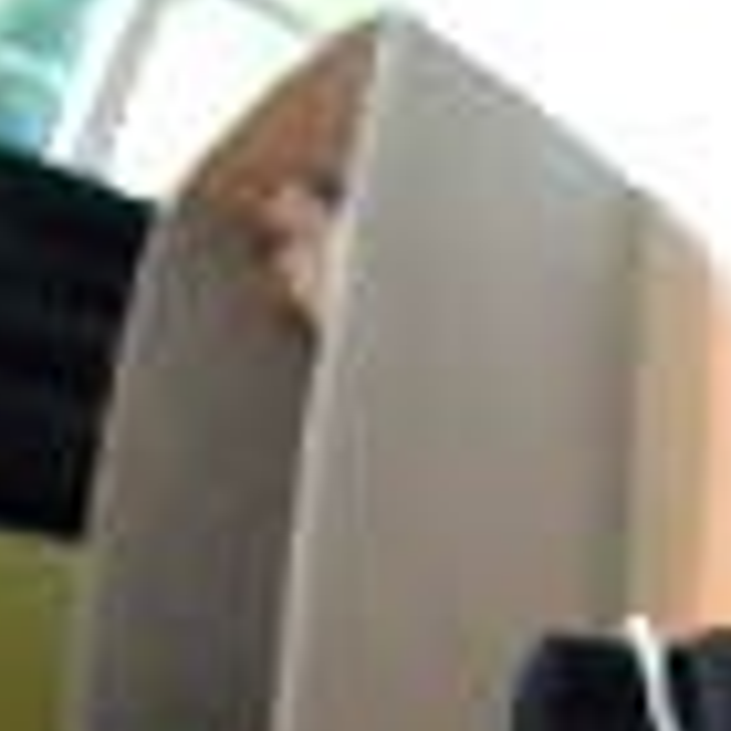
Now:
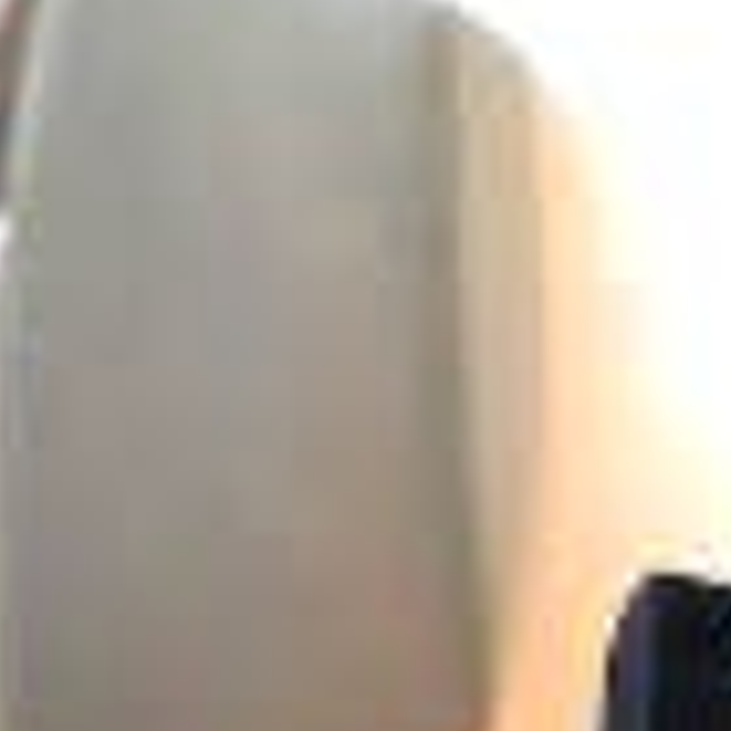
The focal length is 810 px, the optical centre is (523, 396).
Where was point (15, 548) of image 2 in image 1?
[301, 597]
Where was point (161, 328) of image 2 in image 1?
[419, 434]
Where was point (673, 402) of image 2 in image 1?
out of view
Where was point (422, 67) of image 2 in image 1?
[615, 222]
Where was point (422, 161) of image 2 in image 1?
[610, 305]
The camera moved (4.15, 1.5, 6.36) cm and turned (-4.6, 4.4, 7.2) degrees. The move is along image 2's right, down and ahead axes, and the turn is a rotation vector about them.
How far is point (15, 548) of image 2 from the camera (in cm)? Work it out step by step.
In image 1: (301, 597)
Lens distortion: too large to triangulate
Depth ≈ 16.8 cm
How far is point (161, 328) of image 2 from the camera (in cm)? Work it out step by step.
In image 1: (419, 434)
Lens distortion: too large to triangulate
Depth ≈ 20.6 cm
